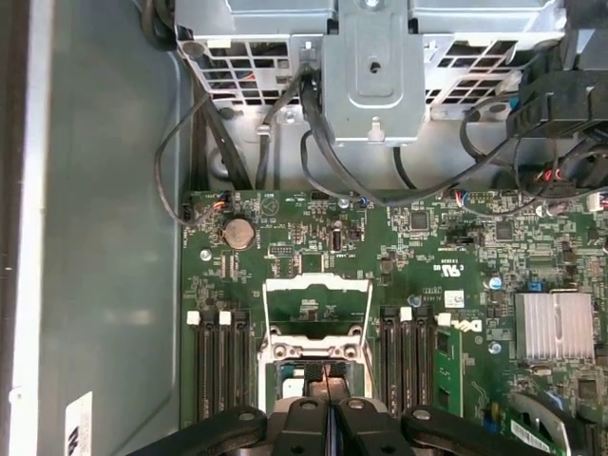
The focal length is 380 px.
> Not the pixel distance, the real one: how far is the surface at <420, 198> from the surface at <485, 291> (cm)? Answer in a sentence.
The surface at <420, 198> and the surface at <485, 291> are 7.8 cm apart.
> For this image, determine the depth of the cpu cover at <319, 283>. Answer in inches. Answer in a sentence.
The cpu cover at <319, 283> appears at a camera distance of 10.0 in.
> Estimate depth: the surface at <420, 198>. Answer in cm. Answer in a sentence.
The surface at <420, 198> has a depth from the camera of 25.0 cm.
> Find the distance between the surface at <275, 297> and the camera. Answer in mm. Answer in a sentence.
The distance from the camera to the surface at <275, 297> is 255 mm.
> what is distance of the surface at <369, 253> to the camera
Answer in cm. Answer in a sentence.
The surface at <369, 253> has a depth from the camera of 25.6 cm.
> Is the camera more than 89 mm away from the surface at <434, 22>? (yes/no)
Yes
